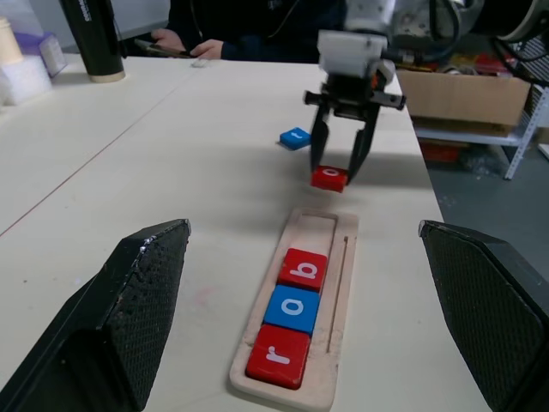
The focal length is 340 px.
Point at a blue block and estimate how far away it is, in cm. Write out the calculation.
Location: (292, 308)
Opposite edges: (269, 302), (315, 314)
Apparent size = √((315 - 269)² + (314 - 302)²) = 48 px
Actual size ≈ 3.3 cm
Depth = focal length · actual size / apparent size = 340 · 3.3 / 48 = 23.4 cm
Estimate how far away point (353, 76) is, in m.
0.298
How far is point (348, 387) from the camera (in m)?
0.194
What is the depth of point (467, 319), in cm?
7.8
